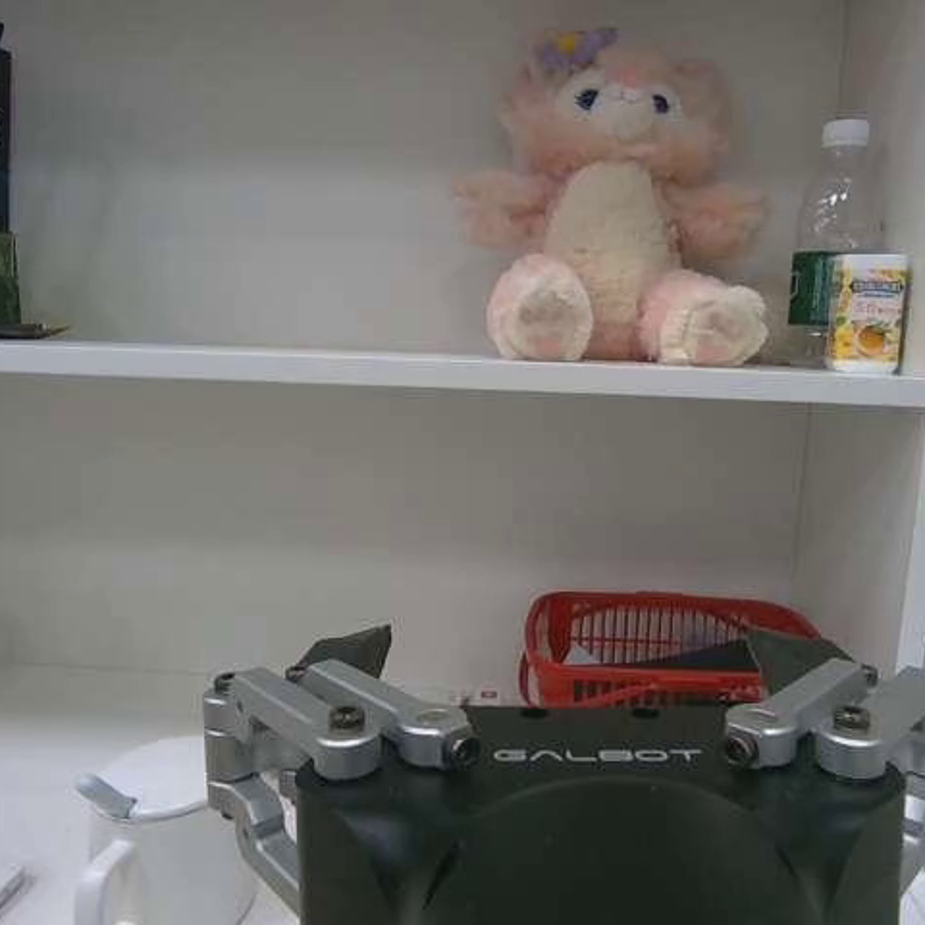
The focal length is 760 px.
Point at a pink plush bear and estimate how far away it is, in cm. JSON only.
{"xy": [613, 203], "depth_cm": 57.2}
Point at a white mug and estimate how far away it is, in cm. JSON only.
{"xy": [168, 866], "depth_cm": 41.9}
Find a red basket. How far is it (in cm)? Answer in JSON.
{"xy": [617, 627], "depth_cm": 74.3}
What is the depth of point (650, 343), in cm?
54.7
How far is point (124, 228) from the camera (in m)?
0.710
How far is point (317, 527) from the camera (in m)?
0.752
